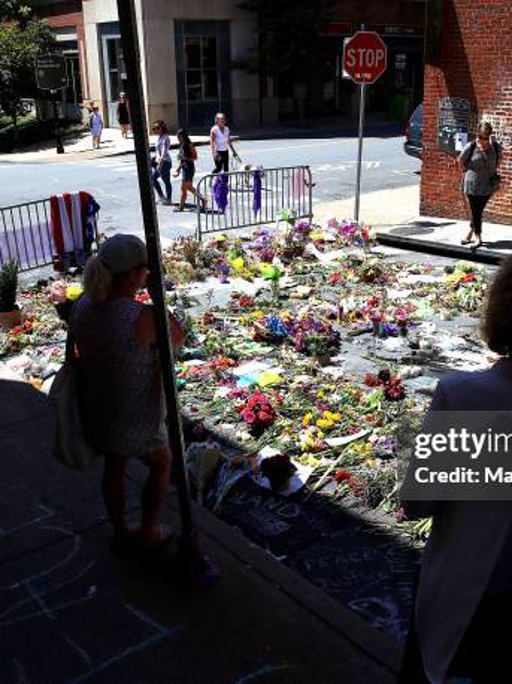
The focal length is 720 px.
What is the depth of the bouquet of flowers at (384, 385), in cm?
598.8
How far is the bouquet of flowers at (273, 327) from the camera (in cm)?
724.2
